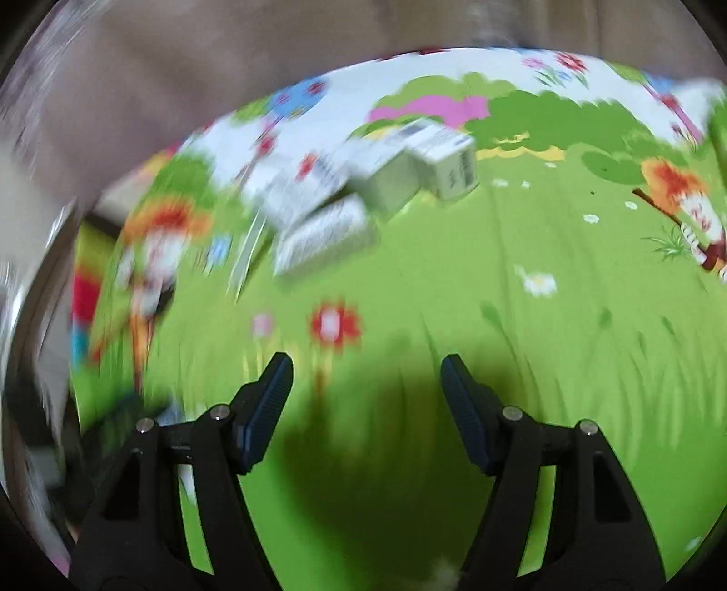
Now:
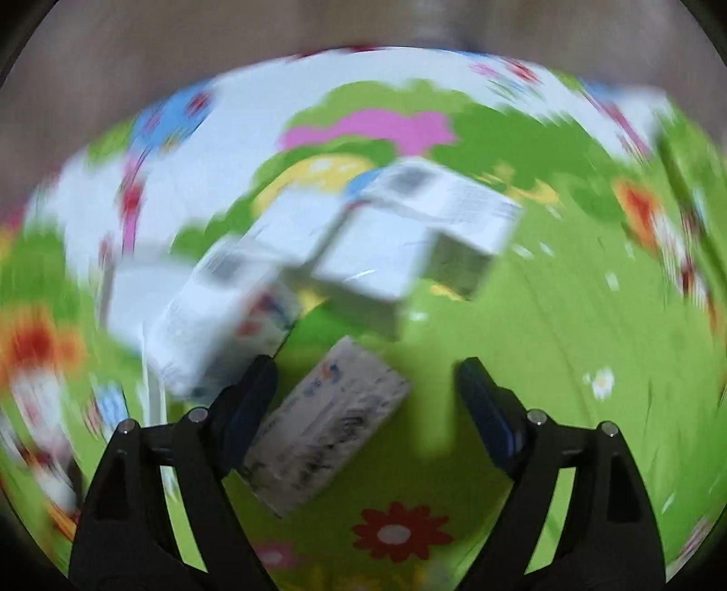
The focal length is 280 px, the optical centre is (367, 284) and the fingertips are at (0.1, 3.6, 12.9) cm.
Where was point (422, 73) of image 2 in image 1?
[476, 68]
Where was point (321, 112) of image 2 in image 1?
[397, 97]
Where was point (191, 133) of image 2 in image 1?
[310, 108]
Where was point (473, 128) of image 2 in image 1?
[506, 108]
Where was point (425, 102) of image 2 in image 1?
[474, 90]
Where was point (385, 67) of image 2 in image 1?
[447, 65]
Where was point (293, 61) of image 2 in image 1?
[380, 61]
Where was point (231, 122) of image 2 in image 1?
[337, 103]
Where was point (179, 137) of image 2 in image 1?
[302, 110]
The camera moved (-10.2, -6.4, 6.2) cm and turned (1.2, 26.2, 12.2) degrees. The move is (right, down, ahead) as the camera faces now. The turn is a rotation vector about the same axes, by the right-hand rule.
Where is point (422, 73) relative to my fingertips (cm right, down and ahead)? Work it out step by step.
Match in image 1: (476, 68)
Lens distortion: too large to triangulate
Estimated depth ≈ 21.7 cm
Right of the camera ≈ 5.5 cm
Down from the camera ≈ -20.9 cm
From the fingertips = (right, down, depth) - fingertips = (5.5, -20.9, 21.7) - (0.1, 3.6, 12.9) = (5.4, -24.5, 8.8) cm
If I closed now, would that point be between the fingertips? no
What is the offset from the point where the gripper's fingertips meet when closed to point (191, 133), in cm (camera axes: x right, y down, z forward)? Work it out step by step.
Match in image 1: (310, 108)
Lens distortion: too large to triangulate
Estimated depth ≈ 19.2 cm
Right of the camera ≈ -16.3 cm
Down from the camera ≈ -13.9 cm
From the fingertips = (right, down, depth) - fingertips = (-16.3, -13.9, 19.2) - (0.1, 3.6, 12.9) = (-16.4, -17.5, 6.3) cm
If I closed now, would that point be between the fingertips? no
